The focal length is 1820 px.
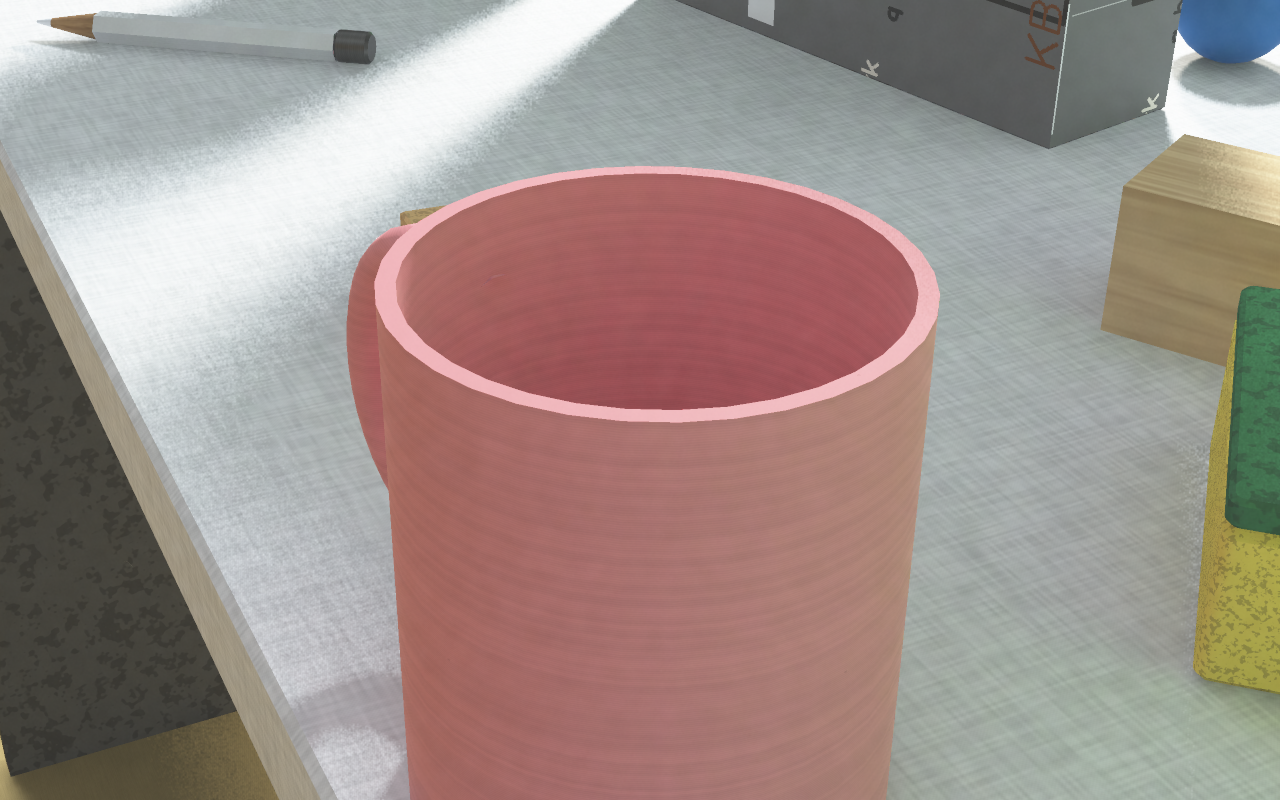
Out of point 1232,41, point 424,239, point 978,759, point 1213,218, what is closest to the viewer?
point 424,239

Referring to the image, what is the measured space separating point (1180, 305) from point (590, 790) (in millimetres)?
229

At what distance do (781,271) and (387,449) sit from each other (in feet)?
0.239

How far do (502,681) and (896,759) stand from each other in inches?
3.36

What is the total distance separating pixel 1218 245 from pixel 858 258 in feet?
0.548

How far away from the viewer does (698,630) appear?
24.3 cm

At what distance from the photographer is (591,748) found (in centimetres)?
25.4

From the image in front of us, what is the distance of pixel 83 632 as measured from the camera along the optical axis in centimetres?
122.0

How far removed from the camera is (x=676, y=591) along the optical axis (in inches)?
9.41

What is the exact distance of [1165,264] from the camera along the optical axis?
425mm

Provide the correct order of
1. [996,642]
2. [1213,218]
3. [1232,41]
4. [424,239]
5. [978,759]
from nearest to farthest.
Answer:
[424,239] < [978,759] < [996,642] < [1213,218] < [1232,41]

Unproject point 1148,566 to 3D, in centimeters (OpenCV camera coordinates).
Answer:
(10.0, 3.3, 35.7)

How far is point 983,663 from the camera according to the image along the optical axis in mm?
331

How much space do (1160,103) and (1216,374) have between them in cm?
16.9

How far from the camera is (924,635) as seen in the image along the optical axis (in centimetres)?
33.8

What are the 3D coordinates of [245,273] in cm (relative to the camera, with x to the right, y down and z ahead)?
(-10.1, -3.2, 46.3)

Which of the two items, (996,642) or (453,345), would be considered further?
(996,642)

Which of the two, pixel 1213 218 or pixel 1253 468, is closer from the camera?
pixel 1253 468

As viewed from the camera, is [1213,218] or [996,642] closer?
[996,642]

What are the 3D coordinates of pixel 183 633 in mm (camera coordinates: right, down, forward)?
(-316, 161, 1257)

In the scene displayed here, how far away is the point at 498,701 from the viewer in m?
0.257

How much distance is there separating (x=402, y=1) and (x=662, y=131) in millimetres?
151

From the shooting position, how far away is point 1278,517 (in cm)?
30.5
